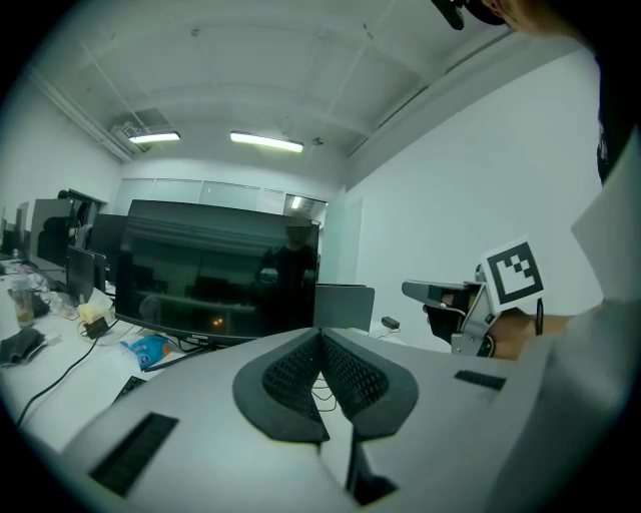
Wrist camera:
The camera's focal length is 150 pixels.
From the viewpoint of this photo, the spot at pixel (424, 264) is 1.41 m away.
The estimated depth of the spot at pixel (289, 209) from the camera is 3.46 m.
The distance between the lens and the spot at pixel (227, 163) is 2.89 m.
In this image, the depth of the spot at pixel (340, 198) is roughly 2.90 m.
